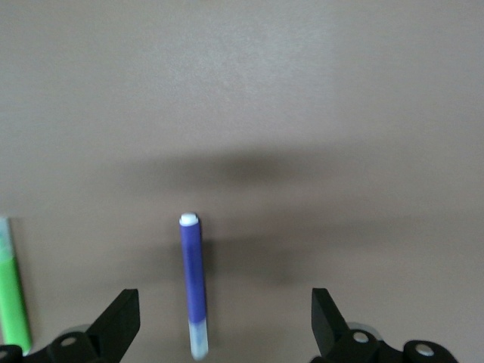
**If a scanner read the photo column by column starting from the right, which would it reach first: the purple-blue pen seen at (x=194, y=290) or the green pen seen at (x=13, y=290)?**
The purple-blue pen.

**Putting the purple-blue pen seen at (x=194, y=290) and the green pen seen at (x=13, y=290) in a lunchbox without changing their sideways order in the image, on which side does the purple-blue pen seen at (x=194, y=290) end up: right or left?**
Right.

